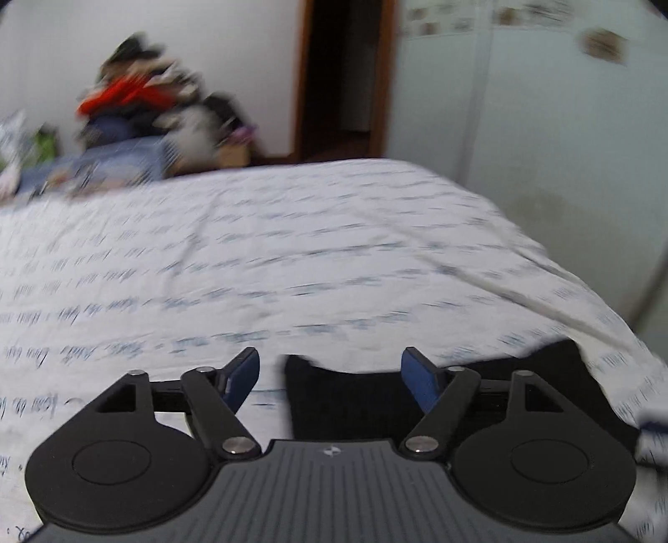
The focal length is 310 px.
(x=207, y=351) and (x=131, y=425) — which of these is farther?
(x=207, y=351)

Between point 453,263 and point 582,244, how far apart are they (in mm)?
476

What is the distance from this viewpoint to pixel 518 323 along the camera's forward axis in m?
0.312

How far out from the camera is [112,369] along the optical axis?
0.226 m

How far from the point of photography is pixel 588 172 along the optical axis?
0.516 meters

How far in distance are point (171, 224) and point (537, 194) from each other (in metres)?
0.865

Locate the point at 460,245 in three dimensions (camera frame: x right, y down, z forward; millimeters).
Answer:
(189, -49, 437)

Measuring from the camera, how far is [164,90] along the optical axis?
1.684 meters

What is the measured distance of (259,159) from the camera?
8.245ft

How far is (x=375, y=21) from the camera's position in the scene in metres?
2.778

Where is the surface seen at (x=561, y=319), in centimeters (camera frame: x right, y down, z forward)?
(28.4, 5.1, 31.0)

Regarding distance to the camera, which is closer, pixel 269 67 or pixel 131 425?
pixel 131 425

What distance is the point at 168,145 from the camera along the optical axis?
1.109 metres

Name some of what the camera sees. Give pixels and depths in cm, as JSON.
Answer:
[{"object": "white sheet", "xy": [292, 259], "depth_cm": 39.6}, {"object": "dark doorway", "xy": [347, 79], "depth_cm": 338.4}, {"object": "black pants", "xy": [355, 397], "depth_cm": 22.8}]

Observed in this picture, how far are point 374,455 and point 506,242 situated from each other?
488 mm

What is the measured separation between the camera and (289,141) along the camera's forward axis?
2615 mm

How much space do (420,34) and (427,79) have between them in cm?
27.3

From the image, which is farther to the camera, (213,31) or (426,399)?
(213,31)
